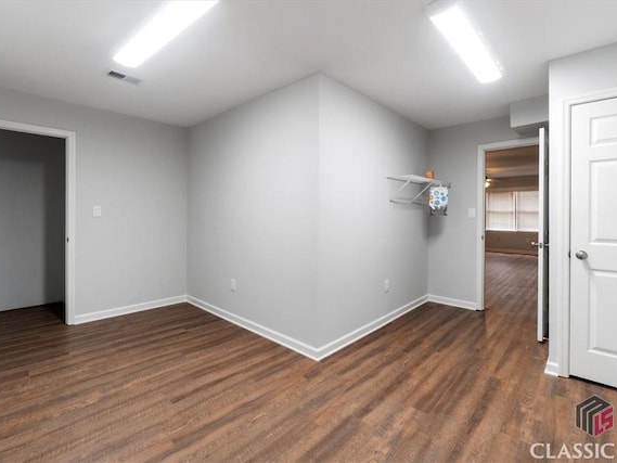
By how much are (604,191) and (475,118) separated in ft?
6.73

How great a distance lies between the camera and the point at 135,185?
4075 mm

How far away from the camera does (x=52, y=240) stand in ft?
14.6

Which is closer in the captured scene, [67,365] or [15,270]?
[67,365]

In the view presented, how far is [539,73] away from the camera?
105 inches

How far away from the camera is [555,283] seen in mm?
2428

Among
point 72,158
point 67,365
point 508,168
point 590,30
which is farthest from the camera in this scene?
point 508,168

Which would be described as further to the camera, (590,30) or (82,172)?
(82,172)

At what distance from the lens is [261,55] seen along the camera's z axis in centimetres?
246

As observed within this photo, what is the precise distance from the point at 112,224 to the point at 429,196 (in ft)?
13.0

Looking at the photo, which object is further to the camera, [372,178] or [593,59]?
[372,178]

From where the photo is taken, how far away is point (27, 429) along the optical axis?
1.85m

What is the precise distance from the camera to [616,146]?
2.16 m

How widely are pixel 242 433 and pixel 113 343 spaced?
197cm

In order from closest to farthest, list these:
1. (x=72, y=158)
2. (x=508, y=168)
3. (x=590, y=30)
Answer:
1. (x=590, y=30)
2. (x=72, y=158)
3. (x=508, y=168)

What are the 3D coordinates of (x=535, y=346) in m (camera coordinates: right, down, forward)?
(2.10, 1.07, 2.92)

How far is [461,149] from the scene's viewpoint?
4192 millimetres

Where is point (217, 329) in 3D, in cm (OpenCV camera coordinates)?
(-96, 104, 346)

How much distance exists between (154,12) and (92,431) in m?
2.47

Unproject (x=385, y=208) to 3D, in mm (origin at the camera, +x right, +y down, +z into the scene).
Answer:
(850, -248, 3513)

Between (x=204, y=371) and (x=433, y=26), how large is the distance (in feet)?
9.65

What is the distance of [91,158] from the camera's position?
147 inches

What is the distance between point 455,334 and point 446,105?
96.3 inches
